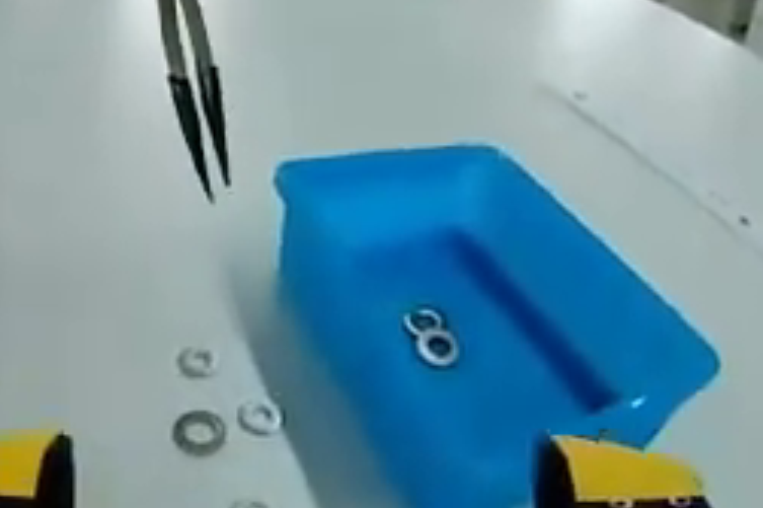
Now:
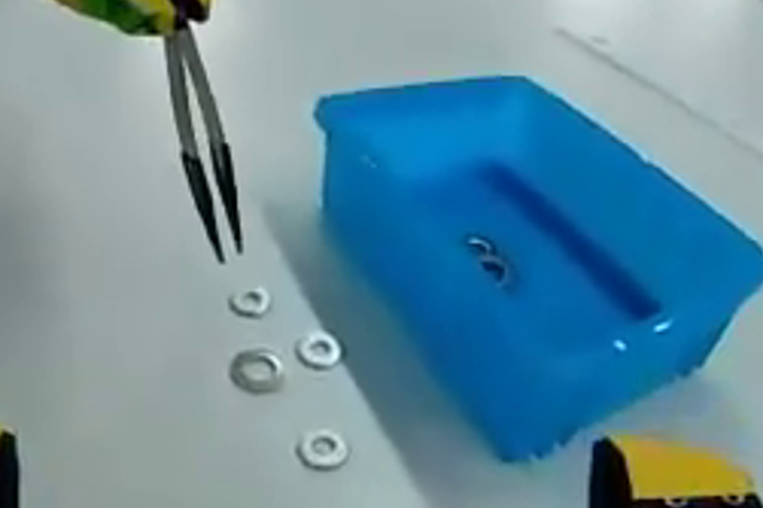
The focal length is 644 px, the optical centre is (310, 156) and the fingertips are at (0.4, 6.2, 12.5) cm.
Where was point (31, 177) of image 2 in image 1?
[3, 196]
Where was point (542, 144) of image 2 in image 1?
[502, 216]
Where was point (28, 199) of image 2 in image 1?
out of view
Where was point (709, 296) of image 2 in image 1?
[655, 390]
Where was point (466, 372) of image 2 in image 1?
[401, 452]
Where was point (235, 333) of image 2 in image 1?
[181, 391]
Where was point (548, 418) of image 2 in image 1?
[479, 501]
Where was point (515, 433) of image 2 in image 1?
out of view
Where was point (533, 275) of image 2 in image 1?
[481, 351]
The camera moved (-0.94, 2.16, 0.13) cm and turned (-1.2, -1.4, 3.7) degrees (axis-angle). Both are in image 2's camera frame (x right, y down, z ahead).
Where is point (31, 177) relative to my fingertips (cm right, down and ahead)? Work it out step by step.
Same point in image 1: (3, 196)
Lens distortion: too large to triangulate
Estimated depth ≈ 29.8 cm
Right of the camera ≈ -13.8 cm
Down from the camera ≈ 1.1 cm
Offset = (right, down, depth) - fingertips = (-13.8, 1.1, 29.8) - (0.4, 6.2, 12.5) = (-14.2, -5.1, 17.3) cm
Between the fingers? no
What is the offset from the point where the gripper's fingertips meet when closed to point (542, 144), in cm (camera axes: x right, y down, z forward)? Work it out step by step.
Same point in image 1: (502, 216)
Lens distortion: small
Corrected for the turn = (502, 216) rotated by (1.2, 1.4, -3.7) degrees = (522, 190)
Disparity in y = 190 - 144 = 46 px
Pixels from centre = 190 - 156 = 34 px
Depth = (focal length · move down - pixels from centre · move ahead) / disparity = (644 · 2.16 - 34 · 0.13) / 46 = (1391.04 - 4.42) / 46 = 1386.62 / 46 = 30.1 cm
Right of the camera ≈ 11.4 cm
Down from the camera ≈ -0.6 cm
Offset = (right, down, depth) - fingertips = (11.4, -0.6, 30.1) - (0.4, 6.2, 12.5) = (11.0, -6.8, 17.6) cm
Between the fingers? no
